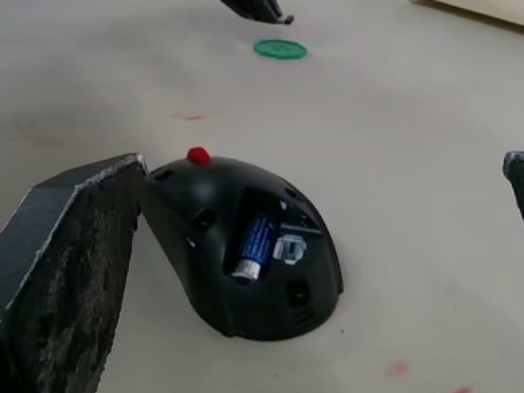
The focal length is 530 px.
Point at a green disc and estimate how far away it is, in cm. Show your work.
Position in the image: (273, 47)
Opposite edges: (254, 48), (307, 48)
Span in pixels = 307 - 254 = 53 px
True span: about 4.9 cm
Depth = focal length * true span / span in pixels = 530 * 4.9 / 53 = 49.0 cm
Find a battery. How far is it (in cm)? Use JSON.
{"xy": [262, 228], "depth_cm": 20.3}
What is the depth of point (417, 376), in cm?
17.3
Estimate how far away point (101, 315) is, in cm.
7.8
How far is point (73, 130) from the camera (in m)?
0.312
